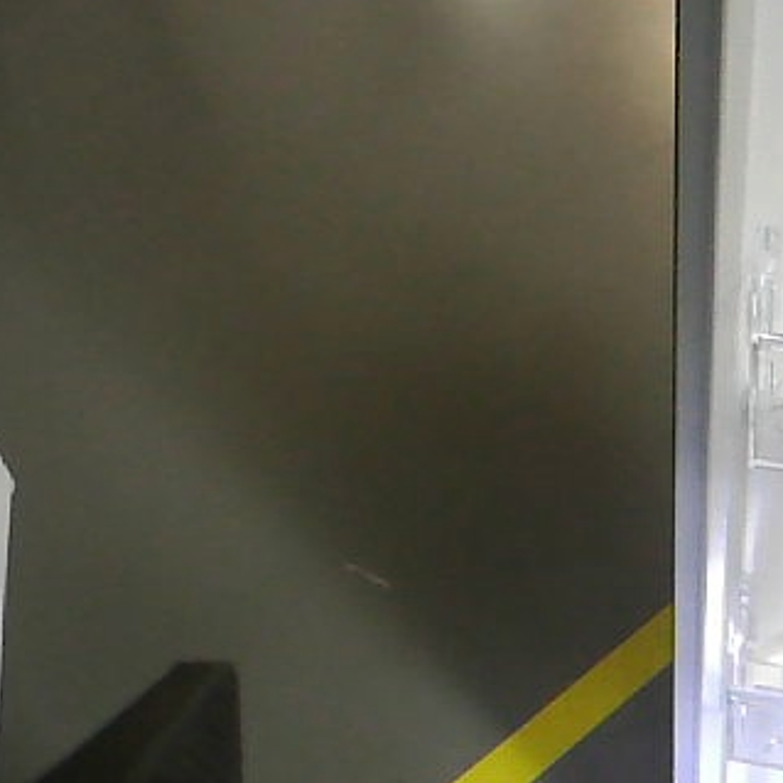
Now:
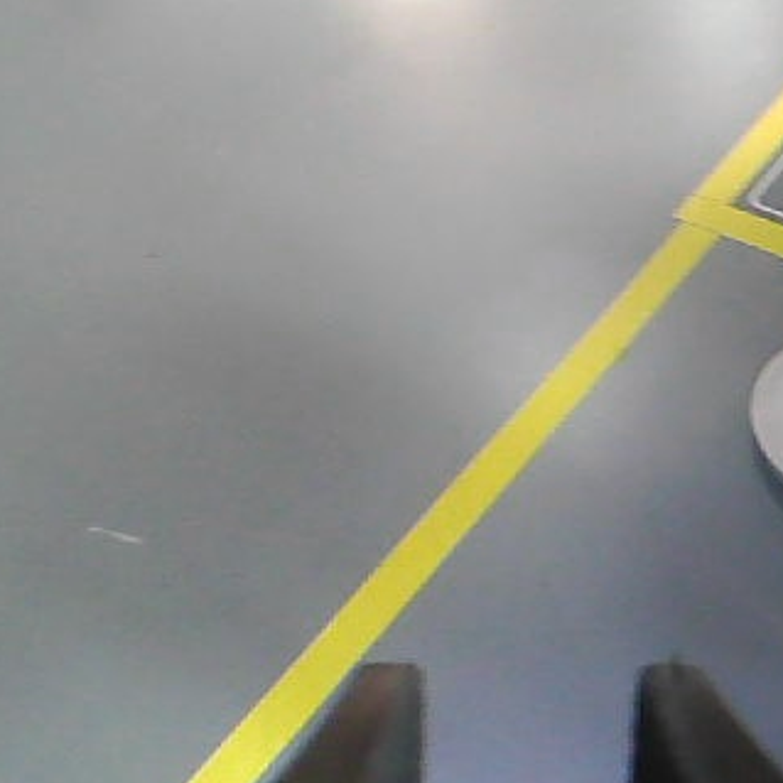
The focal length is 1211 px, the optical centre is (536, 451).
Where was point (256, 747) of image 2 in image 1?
out of view
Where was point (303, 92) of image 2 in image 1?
[609, 187]
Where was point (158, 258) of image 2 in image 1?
[451, 325]
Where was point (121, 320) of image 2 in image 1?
[408, 377]
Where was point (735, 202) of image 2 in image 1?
out of view
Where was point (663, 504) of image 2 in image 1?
out of view
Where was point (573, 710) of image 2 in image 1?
out of view
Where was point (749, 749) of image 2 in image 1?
on the gripper
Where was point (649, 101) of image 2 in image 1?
out of view
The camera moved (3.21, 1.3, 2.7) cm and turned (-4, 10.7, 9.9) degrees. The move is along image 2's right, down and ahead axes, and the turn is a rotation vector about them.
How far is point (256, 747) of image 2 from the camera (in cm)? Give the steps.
Same point in image 1: out of view, so can't triangulate
Depth by eye: about 119.0 cm
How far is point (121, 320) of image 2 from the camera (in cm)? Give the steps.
Same point in image 1: (408, 377)
Lens distortion: small
Without the rotation = (408, 377) rotated by (4, -10.7, -9.9) degrees = (152, 332)
Disparity in x = 152 - 121 = 31 px
Pixels from centre = 152 - 536 = -384 px
Depth = (focal length * move right - pixels from centre * move ahead) / disparity = (1211 * 3.21 - (-384) * 2.7) / 31 = (3887.31 - (-1036.8)) / 31 = 4924.11 / 31 = 158.8 cm
